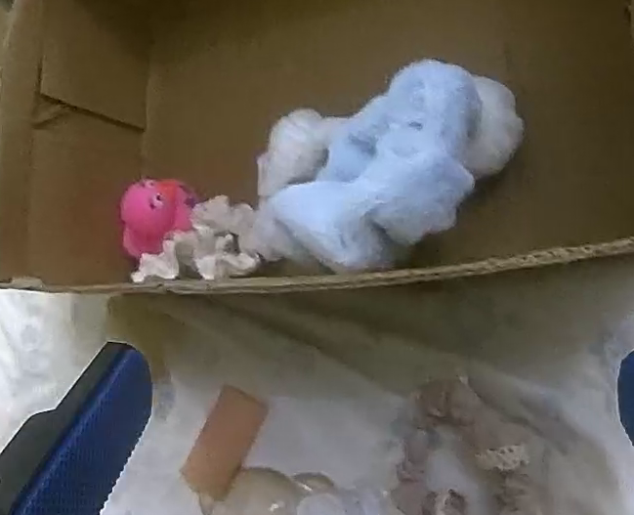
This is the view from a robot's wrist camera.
Please tell me the depth of point (483, 347) as seen from the camera.
Answer:
about 22.1 centimetres
Point (236, 131) or point (0, 510): which one is nearer the camera?
Answer:
point (0, 510)
What's the difference between how far point (127, 485) is and how far point (477, 488) is from the camera?
Answer:
about 8.7 centimetres
Point (574, 52) is how far from the camera?
Answer:
about 22.0 centimetres
